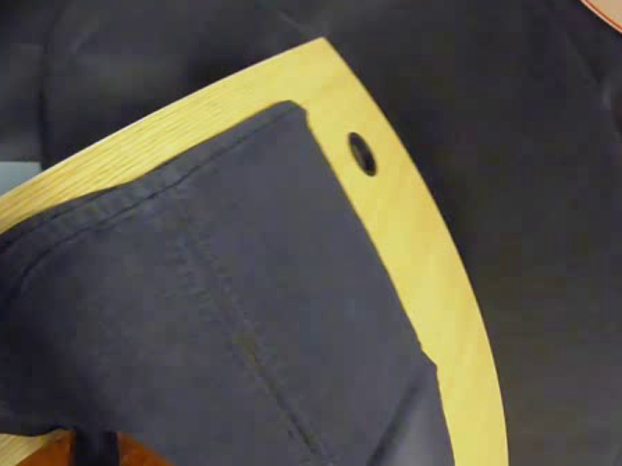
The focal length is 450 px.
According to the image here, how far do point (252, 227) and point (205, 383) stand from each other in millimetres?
120

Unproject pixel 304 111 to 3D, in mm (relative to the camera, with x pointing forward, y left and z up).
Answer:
(407, -1, 125)

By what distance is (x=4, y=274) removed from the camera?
0.520ft

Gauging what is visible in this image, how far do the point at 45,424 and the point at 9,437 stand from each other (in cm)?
1.9

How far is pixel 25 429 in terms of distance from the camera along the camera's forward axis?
14.3 cm

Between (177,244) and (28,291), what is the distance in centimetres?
9.4

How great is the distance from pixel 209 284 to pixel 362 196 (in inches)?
9.43

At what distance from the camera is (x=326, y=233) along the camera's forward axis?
36.8 centimetres

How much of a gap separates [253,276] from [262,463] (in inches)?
5.29

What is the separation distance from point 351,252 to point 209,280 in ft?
0.56

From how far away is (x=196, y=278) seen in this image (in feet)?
0.80

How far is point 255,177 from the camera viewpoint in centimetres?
31.6

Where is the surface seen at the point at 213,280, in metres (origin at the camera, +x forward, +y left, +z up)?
(0.255, 0.057, -0.031)

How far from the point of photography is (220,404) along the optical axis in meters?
0.23

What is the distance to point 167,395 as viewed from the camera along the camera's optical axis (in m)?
0.21

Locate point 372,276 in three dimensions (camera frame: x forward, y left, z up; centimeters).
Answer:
(41.1, -5.8, -4.3)

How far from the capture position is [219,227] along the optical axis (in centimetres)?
27.2

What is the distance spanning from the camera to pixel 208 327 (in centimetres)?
24.0
